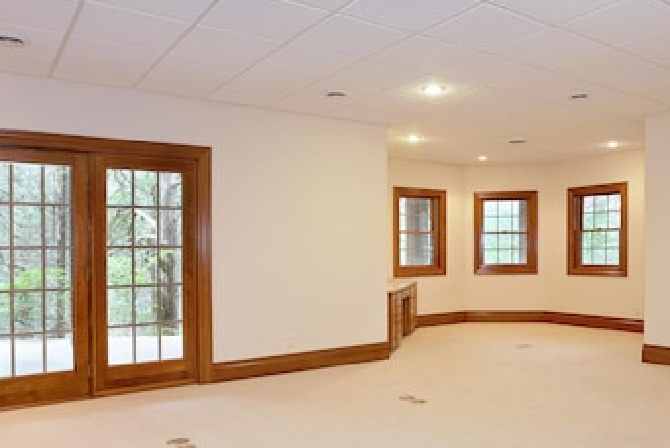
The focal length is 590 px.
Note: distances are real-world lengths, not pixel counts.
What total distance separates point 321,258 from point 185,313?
145 centimetres

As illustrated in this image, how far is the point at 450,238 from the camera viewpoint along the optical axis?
31.1 feet

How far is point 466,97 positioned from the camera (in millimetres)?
5361

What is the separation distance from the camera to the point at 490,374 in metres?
5.62

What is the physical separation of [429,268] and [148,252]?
5.02m

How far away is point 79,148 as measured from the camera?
17.0 feet

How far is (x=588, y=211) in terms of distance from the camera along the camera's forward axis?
353 inches

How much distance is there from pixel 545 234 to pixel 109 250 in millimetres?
6770

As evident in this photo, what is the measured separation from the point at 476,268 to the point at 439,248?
76cm

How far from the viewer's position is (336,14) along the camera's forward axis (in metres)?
3.59

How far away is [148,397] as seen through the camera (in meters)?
5.11

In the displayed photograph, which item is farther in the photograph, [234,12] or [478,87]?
[478,87]

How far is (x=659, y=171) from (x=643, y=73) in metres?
1.79

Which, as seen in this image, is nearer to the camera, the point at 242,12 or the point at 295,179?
the point at 242,12

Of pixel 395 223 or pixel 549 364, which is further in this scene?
pixel 395 223

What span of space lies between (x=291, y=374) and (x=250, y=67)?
2.95 meters

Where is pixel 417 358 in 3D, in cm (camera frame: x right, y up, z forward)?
(95, -153, 655)

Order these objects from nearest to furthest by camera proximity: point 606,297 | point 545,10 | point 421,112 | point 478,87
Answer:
point 545,10
point 478,87
point 421,112
point 606,297

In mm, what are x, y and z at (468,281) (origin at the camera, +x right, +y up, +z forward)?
(2254, -971, 9588)

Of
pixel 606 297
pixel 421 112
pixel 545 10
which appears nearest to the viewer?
pixel 545 10

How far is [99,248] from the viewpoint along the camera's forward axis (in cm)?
522

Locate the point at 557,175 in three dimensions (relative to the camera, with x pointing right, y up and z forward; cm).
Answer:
(365, 78, 930)

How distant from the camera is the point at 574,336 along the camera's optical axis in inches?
309
